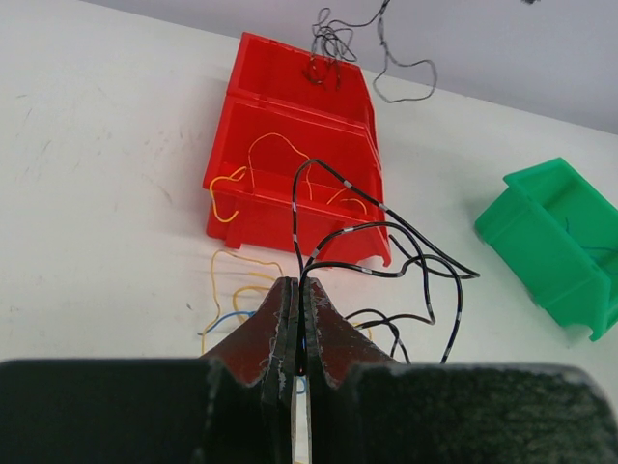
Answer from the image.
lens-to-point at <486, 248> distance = 485mm.
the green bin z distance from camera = 423mm.
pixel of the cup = No cup in this image.
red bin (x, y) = <278, 208>
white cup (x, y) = White cup not found.
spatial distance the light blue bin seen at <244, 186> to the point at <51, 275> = Light blue bin not found.
